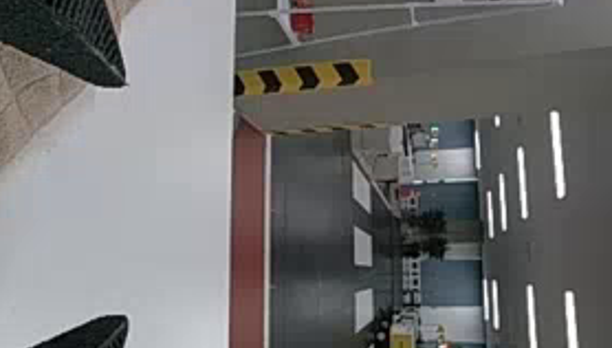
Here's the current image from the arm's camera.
Q: Checking: how far is the spot at pixel <487, 27> from my camera right now? Tell me briefly.
A: Close to 2.15 metres.
Q: At what distance from the camera does the spot at pixel <558, 344> appear? Tell me briefly.
A: 6.45 metres from the camera.
Q: Camera-to-spot at pixel <342, 36> range? Tell me briefly.
A: Estimated at 2.23 metres.
Q: Which is closer to where the photo was taken from, the spot at pixel <370, 25> or the spot at pixel <529, 241>? Tell me briefly.
A: The spot at pixel <370, 25> is closer to the camera.
Q: the depth at the spot at pixel <335, 14>? Tell me briefly.
A: About 2.36 metres.
